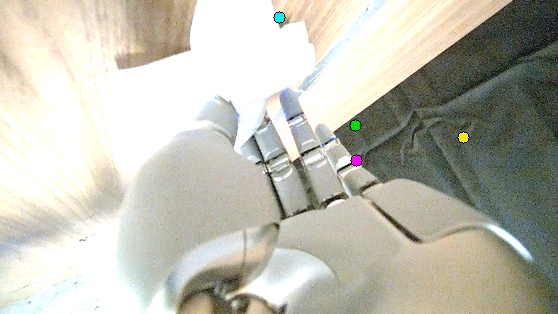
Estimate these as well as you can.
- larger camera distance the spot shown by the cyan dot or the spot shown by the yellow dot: the spot shown by the yellow dot
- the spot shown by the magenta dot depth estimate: 45 cm
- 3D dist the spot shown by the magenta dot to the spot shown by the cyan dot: 40 cm
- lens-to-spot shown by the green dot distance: 43 cm
